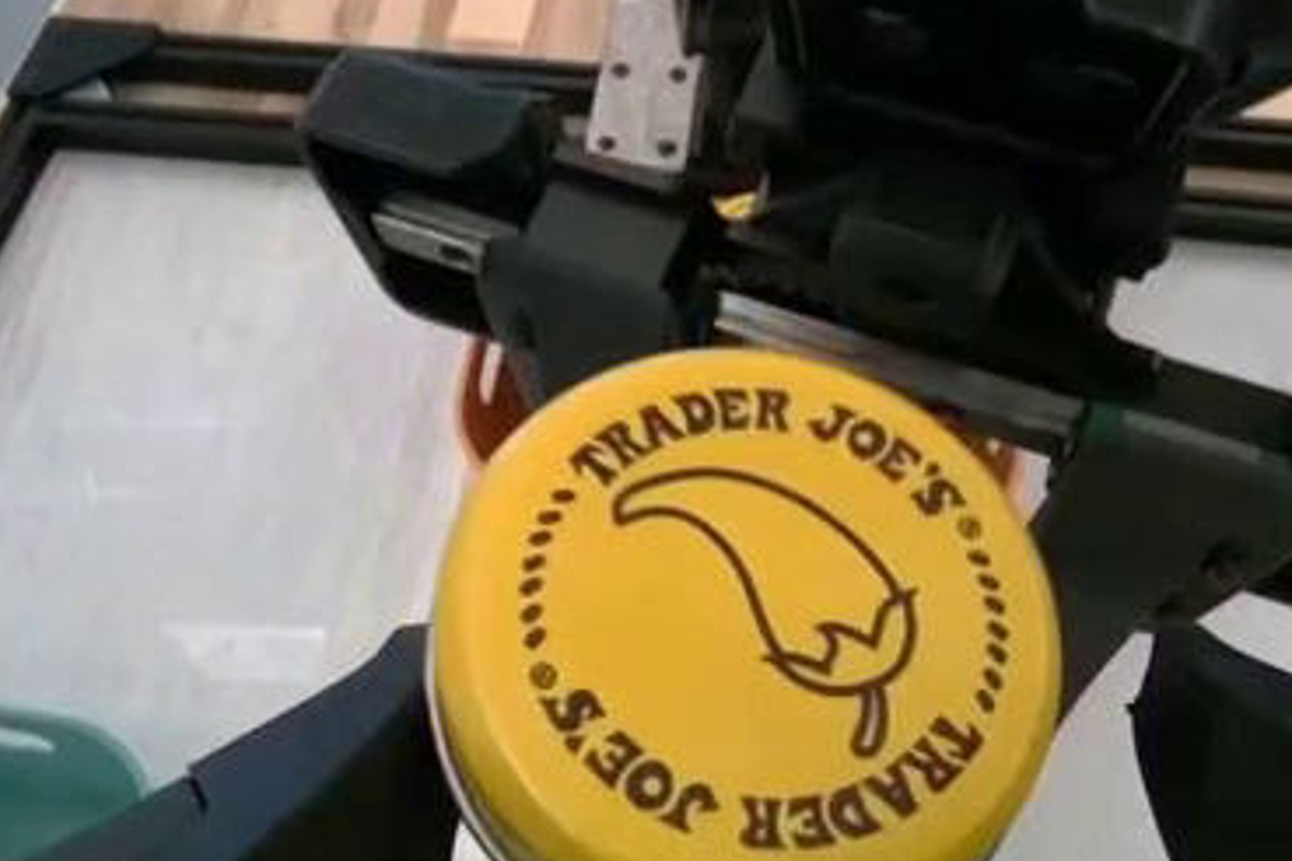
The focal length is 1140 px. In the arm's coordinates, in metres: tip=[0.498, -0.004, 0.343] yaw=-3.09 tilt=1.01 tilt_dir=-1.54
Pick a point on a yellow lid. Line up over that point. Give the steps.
Yellow lid: at (744, 635)
Spot straight below the gripper: (801, 688)
Offset right in the image: about -0.008 m
Offset up in the image: about -0.010 m (measured parallel to the ground, though from here the point appears above the landing spot)
Image right, in the arm's axes = (cos(yaw), sin(yaw)) = (cos(-3.09), sin(-3.09)) = (-0.999, -0.052)
Image up, in the arm's axes = (-sin(yaw), cos(yaw)) = (0.052, -0.999)
Move = offset right * image right + offset up * image up = -0.008 * (-0.999, -0.052) + (-0.010) * (0.052, -0.999) = (0.007, 0.010) m
Target = tip + move = (0.498, -0.004) + (0.007, 0.010) = (0.505, 0.006) m
Distance to move = sqrt(0.007^2 + 0.010^2) = 0.012 m
Lined up already (within 0.02 m)? 0.012 < 0.02, so yes
